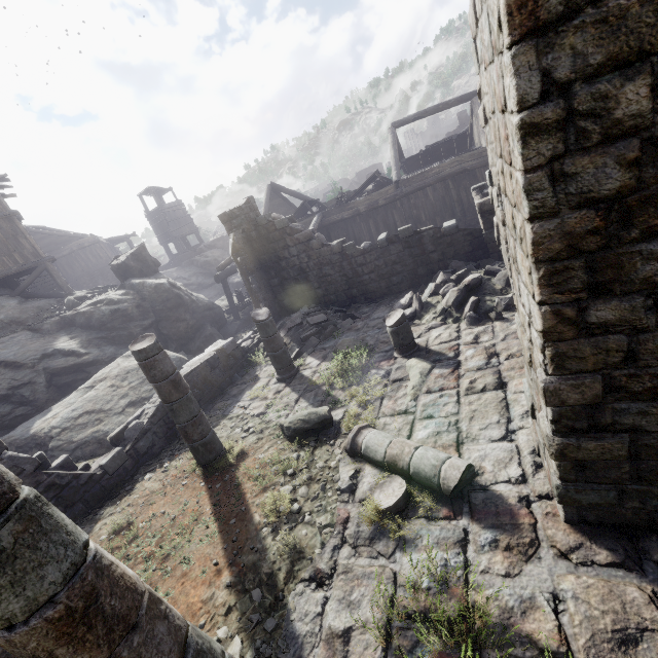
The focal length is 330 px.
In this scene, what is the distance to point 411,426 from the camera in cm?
620

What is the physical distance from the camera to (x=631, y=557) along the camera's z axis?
3.36 m

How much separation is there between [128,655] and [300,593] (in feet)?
9.55

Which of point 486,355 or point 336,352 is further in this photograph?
point 336,352

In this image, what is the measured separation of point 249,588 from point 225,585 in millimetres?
392

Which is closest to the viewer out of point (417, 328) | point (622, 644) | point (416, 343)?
point (622, 644)

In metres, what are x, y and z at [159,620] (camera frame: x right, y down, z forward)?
(-1.09, 1.87, 2.11)

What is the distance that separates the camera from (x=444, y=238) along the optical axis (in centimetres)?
1202

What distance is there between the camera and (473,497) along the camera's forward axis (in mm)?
4551

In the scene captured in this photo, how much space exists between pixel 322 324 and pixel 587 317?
9.79 metres

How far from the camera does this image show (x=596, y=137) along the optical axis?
2.07 metres

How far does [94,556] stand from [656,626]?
4.53 m

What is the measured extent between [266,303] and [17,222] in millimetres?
16757

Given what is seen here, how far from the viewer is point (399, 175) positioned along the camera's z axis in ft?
58.9

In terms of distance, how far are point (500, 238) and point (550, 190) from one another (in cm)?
735

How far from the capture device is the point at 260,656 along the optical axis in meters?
3.77

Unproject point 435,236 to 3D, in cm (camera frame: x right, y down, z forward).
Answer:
(391, -338, 1209)

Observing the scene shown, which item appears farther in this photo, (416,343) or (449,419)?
(416,343)

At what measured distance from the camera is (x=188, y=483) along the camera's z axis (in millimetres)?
6945

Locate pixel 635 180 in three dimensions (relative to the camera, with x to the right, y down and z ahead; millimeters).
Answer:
(1969, -953, 2111)

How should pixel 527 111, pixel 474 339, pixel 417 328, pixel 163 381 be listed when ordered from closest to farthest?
1. pixel 527 111
2. pixel 163 381
3. pixel 474 339
4. pixel 417 328

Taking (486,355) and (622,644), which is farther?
(486,355)

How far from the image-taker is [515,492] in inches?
172
